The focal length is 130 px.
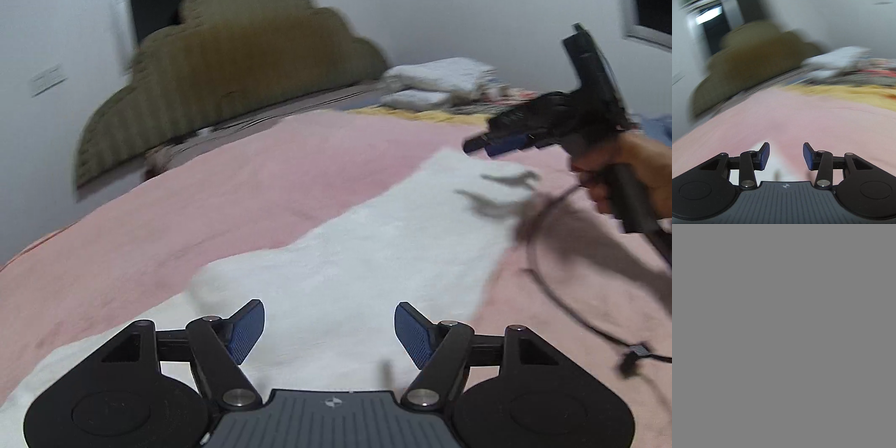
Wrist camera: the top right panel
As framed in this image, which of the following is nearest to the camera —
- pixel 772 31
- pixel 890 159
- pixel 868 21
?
pixel 890 159

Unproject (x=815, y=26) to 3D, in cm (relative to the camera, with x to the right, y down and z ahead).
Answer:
(49.3, -137.1, 169.4)

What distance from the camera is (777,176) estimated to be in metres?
0.200

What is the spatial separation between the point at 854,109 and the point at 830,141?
0.127 meters

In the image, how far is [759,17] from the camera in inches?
54.55

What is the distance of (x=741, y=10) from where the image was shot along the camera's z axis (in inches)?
49.97

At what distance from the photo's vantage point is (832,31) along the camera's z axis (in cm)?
163.5

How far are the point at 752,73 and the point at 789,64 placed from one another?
0.510 metres

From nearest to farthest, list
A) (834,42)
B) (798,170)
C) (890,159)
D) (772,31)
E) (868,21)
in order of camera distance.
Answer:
(890,159) → (798,170) → (868,21) → (772,31) → (834,42)

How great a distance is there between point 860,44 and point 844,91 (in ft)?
4.767

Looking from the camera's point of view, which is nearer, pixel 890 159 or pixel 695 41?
pixel 890 159

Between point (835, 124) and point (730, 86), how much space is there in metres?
1.409

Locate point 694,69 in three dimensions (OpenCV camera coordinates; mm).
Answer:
(-1086, -521, 1233)

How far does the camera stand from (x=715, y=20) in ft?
3.969

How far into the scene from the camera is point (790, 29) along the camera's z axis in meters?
1.582

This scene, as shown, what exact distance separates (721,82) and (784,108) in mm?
1218

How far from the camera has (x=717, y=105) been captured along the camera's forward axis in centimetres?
139.6

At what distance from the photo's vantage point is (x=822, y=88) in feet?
1.790

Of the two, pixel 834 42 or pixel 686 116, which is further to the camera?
pixel 834 42

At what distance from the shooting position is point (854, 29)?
126.4 centimetres

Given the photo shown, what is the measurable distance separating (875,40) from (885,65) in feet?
2.877

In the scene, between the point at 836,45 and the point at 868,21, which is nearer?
the point at 868,21

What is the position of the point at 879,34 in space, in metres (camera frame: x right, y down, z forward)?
(1.083, -0.914, 0.970)
